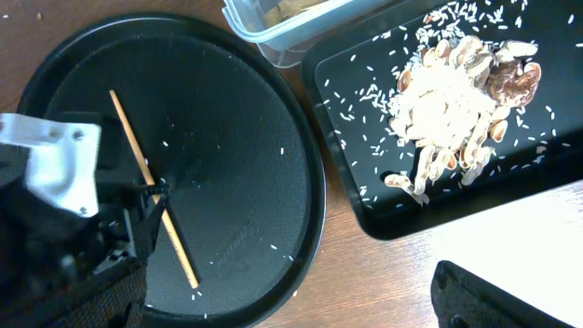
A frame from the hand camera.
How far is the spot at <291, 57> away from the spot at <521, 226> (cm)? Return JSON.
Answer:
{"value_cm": 27.9}
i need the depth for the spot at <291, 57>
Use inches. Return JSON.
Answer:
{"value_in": 11.6}
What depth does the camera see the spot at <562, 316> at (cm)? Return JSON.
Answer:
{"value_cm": 30.5}
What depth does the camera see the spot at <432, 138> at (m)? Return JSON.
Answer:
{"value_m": 0.287}
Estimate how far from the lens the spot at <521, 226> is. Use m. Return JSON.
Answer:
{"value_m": 0.296}
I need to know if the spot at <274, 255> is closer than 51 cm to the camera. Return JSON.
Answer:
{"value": true}
